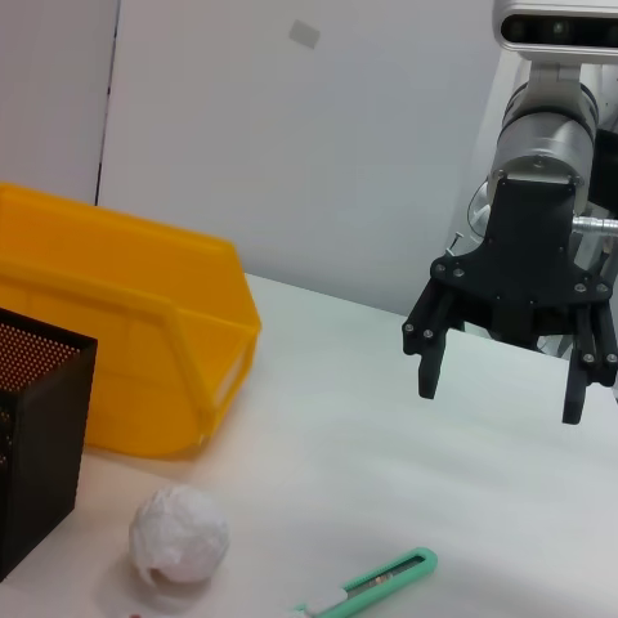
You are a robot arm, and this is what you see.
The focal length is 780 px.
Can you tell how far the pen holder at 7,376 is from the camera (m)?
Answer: Maybe 0.436 m.
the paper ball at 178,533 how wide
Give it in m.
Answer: It's about 0.050 m across.
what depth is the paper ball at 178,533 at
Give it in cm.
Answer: That's 40.3 cm.
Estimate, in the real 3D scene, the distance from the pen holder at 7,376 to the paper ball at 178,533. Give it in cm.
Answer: Roughly 13.1 cm.
